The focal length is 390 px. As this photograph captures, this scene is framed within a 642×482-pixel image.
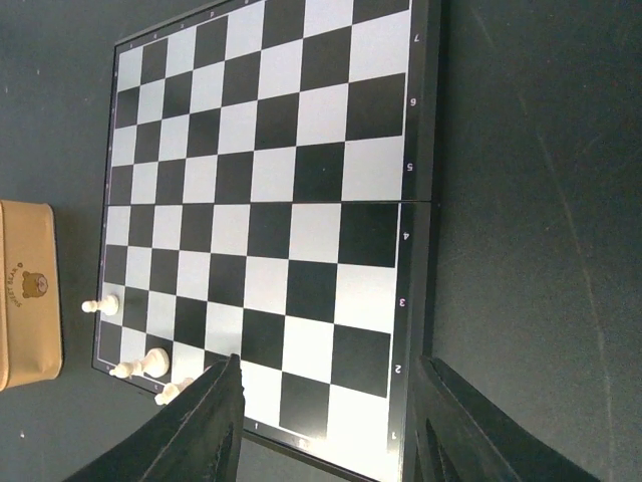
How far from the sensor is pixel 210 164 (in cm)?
26.1

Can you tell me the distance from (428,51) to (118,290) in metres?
0.28

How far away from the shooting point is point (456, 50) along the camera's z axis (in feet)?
0.63

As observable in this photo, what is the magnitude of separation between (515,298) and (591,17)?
124 mm

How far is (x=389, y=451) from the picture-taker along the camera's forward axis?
186 millimetres

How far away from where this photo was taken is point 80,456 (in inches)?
14.09

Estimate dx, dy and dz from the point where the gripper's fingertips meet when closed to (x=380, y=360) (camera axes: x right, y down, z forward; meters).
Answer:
(0.028, 0.024, 0.095)

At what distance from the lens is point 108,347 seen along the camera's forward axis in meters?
0.31

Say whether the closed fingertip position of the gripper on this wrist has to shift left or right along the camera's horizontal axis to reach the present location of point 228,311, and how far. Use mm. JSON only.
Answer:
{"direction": "left", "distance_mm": 58}

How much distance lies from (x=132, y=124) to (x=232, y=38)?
0.375ft

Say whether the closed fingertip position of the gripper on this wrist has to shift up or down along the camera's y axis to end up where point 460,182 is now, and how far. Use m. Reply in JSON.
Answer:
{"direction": "up", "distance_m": 0.062}

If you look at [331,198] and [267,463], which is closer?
[331,198]

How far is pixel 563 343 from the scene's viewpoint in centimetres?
16.4

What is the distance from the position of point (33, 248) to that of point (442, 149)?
396 millimetres

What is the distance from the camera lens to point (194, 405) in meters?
0.07

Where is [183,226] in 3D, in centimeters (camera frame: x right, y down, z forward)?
(-9.3, -1.1, 27.2)

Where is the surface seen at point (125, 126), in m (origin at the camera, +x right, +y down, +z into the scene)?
(-0.155, -0.094, 0.317)

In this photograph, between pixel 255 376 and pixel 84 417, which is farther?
pixel 84 417

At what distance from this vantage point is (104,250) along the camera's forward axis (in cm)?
32.4

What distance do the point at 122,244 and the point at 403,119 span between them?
238 millimetres

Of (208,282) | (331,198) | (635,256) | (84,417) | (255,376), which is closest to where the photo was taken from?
(635,256)

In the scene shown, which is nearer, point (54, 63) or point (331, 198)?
point (331, 198)

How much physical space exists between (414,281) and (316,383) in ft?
0.25

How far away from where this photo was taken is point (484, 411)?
64 millimetres

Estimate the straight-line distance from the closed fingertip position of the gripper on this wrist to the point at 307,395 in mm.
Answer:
126

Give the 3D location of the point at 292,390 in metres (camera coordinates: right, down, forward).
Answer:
(-0.014, 0.082, 0.216)

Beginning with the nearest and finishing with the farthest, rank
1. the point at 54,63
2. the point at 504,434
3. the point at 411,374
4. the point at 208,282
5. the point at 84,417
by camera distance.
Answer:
the point at 504,434
the point at 411,374
the point at 208,282
the point at 84,417
the point at 54,63
